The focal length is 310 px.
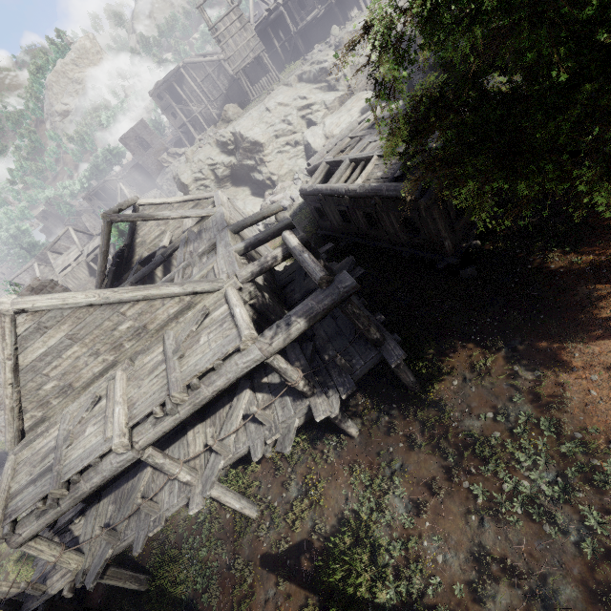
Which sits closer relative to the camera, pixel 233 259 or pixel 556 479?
pixel 556 479

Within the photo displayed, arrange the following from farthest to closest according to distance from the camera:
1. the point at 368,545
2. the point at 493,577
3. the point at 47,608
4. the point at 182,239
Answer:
the point at 182,239
the point at 47,608
the point at 368,545
the point at 493,577

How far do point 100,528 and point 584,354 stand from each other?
1398 cm

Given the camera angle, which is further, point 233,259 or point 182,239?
point 182,239

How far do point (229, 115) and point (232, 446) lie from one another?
3246 centimetres

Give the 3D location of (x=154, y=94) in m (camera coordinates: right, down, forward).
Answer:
(-23.06, -32.08, 46.56)

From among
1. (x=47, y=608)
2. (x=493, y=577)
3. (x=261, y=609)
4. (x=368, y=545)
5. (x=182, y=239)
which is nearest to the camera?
(x=493, y=577)

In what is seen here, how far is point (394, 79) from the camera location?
545 cm

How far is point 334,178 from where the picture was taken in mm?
15500

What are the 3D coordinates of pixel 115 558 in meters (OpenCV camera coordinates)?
(-7.83, 10.42, 12.56)

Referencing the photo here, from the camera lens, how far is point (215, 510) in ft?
37.0

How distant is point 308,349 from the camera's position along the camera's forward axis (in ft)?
32.1

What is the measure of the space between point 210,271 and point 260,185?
19127mm

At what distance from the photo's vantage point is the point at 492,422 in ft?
26.3

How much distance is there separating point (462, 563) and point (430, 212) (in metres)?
9.56

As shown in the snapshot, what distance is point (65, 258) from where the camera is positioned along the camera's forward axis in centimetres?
4084

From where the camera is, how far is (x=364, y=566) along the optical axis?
304 inches

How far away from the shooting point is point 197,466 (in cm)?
912

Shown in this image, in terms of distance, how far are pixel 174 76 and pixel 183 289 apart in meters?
51.2

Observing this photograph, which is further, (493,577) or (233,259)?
(233,259)

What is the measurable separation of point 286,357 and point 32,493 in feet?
25.4

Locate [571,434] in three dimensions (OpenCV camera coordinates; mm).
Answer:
(6079, 2957, 6984)

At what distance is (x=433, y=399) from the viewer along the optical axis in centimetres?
922
